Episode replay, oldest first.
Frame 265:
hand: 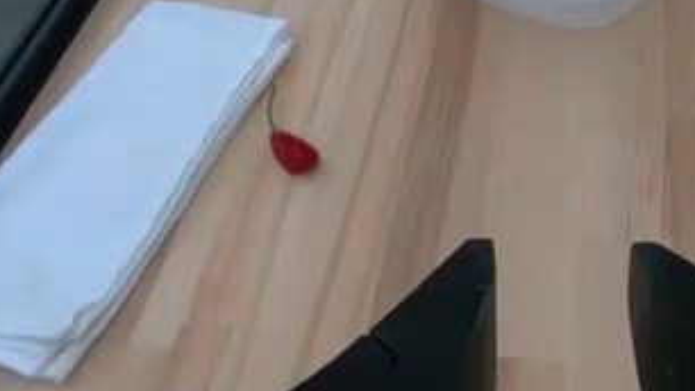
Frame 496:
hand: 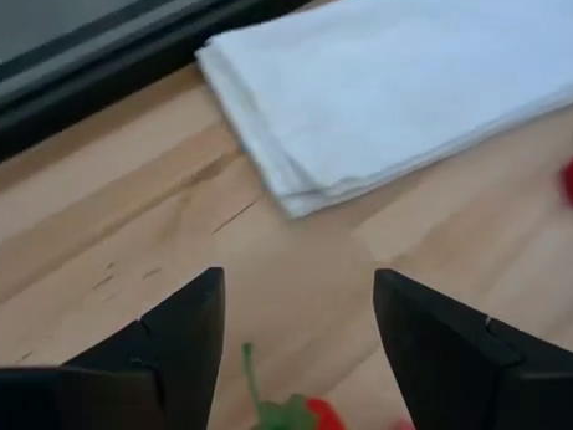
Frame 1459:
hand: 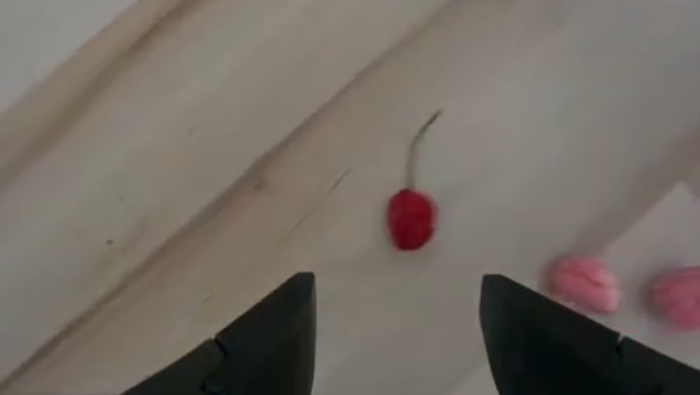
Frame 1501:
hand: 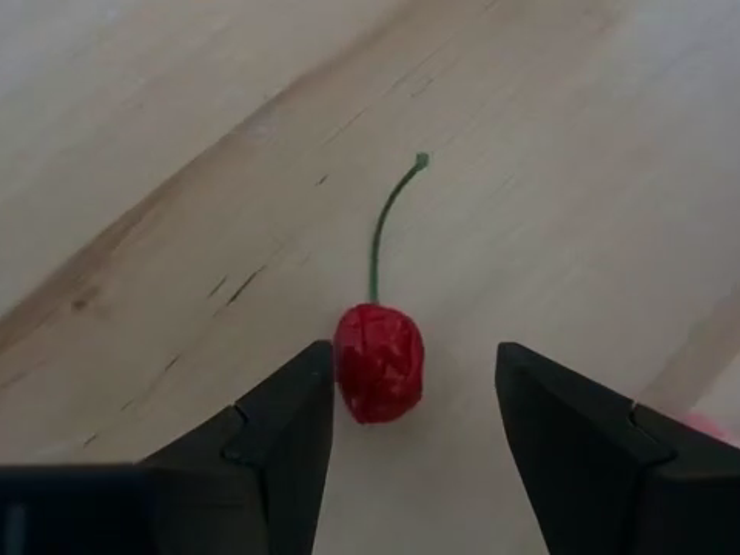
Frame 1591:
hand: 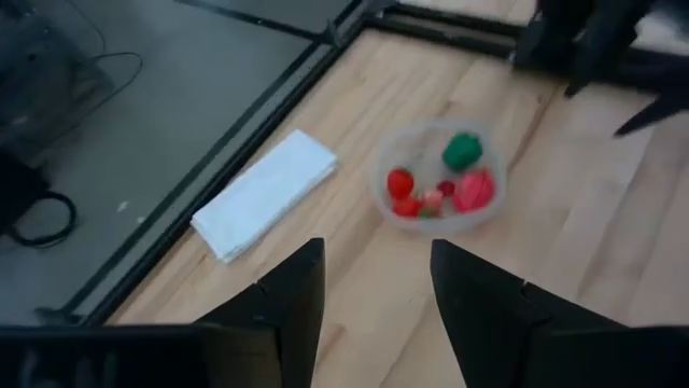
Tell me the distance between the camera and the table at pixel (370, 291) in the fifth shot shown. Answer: I'd estimate 45.2 centimetres.
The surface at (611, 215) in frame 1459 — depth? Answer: That's 23.9 centimetres.
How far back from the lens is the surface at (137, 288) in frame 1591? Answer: About 53.3 centimetres from the camera.
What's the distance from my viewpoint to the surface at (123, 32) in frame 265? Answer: 50.2 centimetres or so.
